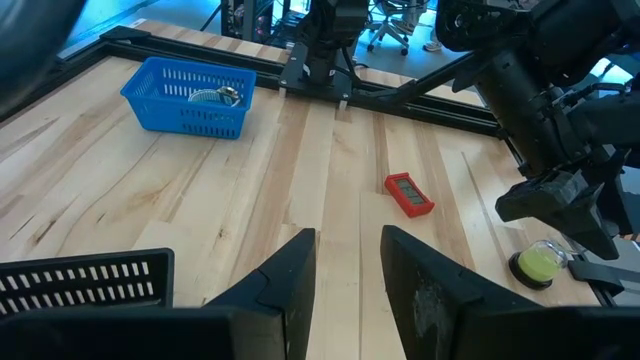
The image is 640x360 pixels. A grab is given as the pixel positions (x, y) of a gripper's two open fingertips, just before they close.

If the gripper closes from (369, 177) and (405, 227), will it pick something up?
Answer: No

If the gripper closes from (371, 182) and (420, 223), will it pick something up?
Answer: No

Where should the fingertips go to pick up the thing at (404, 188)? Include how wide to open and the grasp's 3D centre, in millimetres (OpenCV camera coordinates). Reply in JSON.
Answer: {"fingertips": [[383, 177], [432, 216]], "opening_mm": 83, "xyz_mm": [111, 18, 423]}

